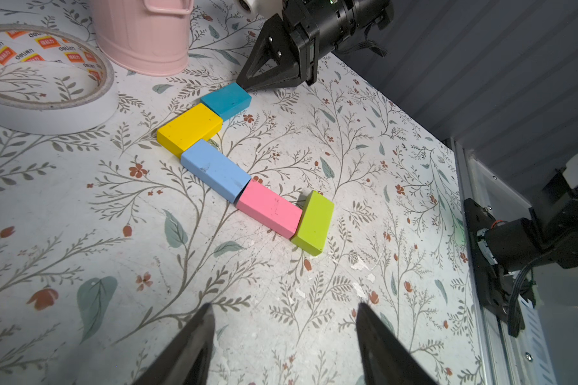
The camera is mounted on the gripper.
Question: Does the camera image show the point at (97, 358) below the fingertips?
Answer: yes

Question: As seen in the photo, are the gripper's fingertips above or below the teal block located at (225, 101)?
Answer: below

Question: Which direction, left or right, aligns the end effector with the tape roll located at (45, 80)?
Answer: left

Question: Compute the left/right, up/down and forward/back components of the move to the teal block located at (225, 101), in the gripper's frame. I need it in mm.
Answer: left by 68 / up by 62 / forward by 206

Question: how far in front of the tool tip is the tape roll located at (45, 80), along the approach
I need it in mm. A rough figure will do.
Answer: 148

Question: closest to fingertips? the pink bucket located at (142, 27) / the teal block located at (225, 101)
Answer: teal block

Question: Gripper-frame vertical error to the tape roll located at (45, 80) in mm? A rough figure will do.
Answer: up by 84

